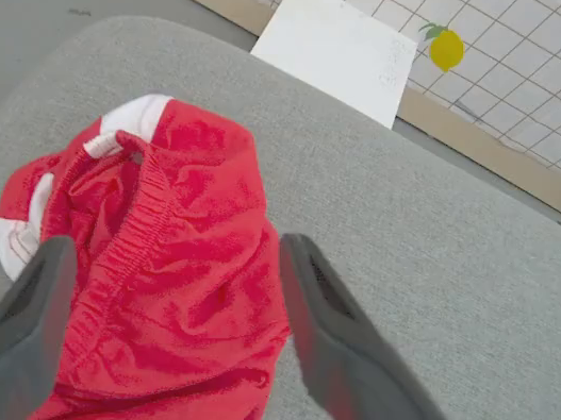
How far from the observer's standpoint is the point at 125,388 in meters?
0.201

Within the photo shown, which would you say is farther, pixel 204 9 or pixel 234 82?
pixel 204 9

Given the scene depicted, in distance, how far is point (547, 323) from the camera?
0.379 meters

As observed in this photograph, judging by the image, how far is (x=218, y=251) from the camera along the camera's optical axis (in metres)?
0.240

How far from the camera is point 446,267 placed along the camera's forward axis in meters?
0.365

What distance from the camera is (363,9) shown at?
0.864 metres

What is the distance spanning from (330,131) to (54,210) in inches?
8.63

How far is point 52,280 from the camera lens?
90mm

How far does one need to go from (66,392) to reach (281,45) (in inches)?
25.46

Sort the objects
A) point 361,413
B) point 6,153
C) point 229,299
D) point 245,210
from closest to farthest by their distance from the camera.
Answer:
point 361,413
point 229,299
point 245,210
point 6,153

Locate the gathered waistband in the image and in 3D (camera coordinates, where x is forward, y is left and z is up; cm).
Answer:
[131,245], at (22.0, 6.4, -1.5)

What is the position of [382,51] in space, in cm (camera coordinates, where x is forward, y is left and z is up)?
(84.1, -14.8, 24.0)

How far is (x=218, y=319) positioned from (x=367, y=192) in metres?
0.177

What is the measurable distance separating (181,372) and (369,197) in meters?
0.201

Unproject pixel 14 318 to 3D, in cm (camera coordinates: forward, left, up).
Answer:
(8.0, 4.4, -1.8)

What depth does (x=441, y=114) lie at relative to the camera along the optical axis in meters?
0.973

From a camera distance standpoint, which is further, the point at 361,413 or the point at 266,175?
the point at 266,175

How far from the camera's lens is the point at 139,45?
0.377 m
